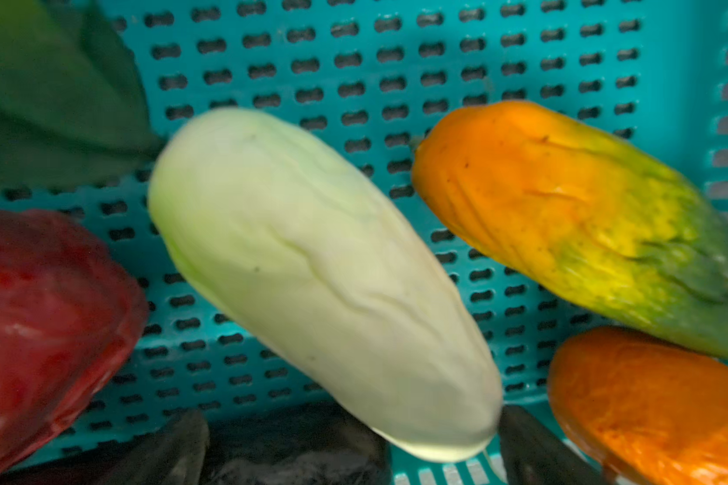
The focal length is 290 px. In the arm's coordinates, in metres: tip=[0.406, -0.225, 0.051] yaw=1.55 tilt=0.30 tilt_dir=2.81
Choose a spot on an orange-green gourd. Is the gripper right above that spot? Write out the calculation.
Orange-green gourd: pixel (579, 218)
Where the gripper would land: (335, 369)
Gap right in the picture: about 0.060 m
Gap up in the picture: about 0.062 m
Picture right, in the arm's axes = (cos(yaw), sin(yaw)) = (cos(1.55), sin(1.55)) = (0.021, 1.000)
Picture up, in the arm's axes = (-sin(yaw), cos(yaw)) = (-1.000, 0.021)
Move = gap right * picture right + gap up * picture up = 0.060 * (0.021, 1.000) + 0.062 * (-1.000, 0.021) = (-0.061, 0.061) m
Target = tip + move = (0.406, -0.225) + (-0.061, 0.061) = (0.345, -0.164) m
Distance to move = sqrt((-0.061)^2 + 0.061^2) = 0.086 m
Lined up (within 0.02 m)? 0.086 >= 0.02, so no
